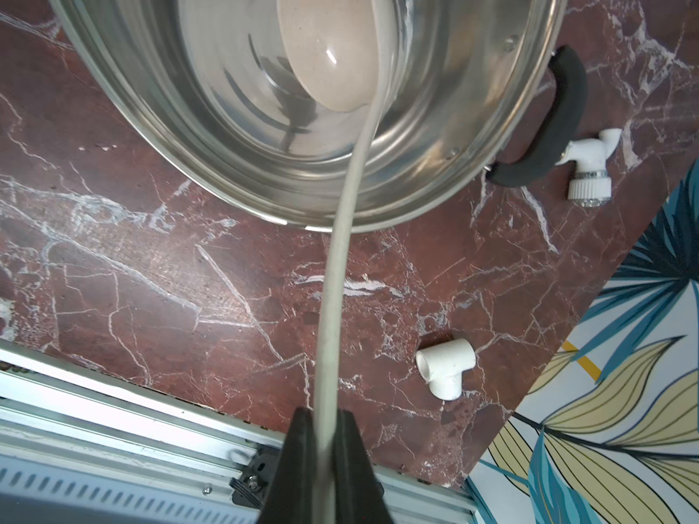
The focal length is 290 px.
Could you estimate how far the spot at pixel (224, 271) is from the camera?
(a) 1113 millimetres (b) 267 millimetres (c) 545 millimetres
b

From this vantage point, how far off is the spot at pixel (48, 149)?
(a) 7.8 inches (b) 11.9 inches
a

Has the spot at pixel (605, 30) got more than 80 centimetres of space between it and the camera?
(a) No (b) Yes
a

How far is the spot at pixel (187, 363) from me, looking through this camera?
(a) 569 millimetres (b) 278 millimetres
b

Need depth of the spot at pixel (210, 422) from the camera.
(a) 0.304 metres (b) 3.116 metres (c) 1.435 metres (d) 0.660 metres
a

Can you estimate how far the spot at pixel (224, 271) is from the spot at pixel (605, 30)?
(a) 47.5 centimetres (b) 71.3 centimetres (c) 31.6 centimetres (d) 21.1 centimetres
a

